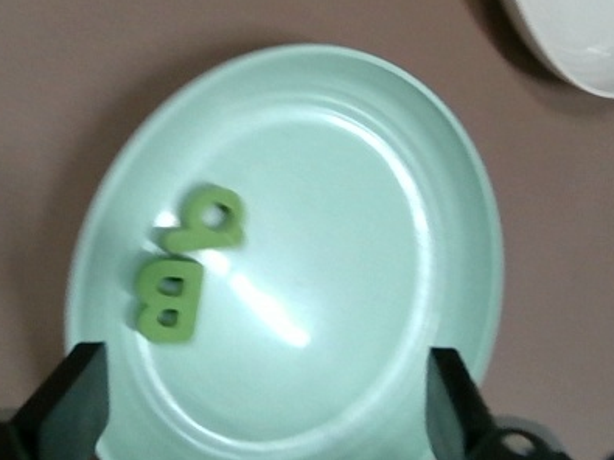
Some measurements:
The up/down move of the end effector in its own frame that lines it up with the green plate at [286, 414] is 5.8 cm down.
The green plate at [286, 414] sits 10.5 cm from the gripper's fingertips.
